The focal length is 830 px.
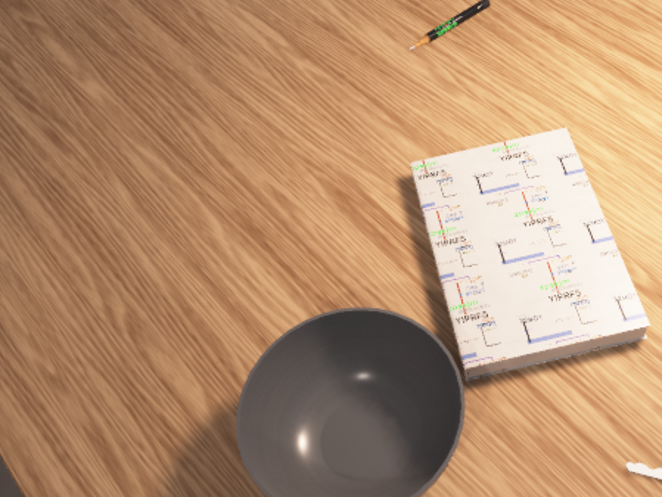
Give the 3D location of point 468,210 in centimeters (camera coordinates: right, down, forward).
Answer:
(13.1, -3.7, 78.9)

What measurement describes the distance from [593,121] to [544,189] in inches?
4.86

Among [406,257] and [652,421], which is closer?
[652,421]

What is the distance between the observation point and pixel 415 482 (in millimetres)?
650

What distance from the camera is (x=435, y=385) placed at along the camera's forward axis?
68.5 cm

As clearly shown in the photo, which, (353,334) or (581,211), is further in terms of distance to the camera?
(581,211)

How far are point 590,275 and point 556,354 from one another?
7.9 cm

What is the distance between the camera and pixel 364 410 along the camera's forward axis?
2.339 ft

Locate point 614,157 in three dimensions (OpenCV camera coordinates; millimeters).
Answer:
(287, -93, 822)

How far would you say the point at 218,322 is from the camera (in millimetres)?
799

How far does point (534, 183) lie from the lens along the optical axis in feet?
2.60

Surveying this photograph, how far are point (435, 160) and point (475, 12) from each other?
244 mm

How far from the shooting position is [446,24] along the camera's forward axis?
96.3cm

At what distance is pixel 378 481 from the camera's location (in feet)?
2.21

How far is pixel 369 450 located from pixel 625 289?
26.2 cm

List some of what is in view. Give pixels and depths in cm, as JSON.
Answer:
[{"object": "marker", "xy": [453, 22], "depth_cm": 96.5}, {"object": "bowl", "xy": [350, 416], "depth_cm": 71.3}]

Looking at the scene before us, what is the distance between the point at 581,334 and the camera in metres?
0.69
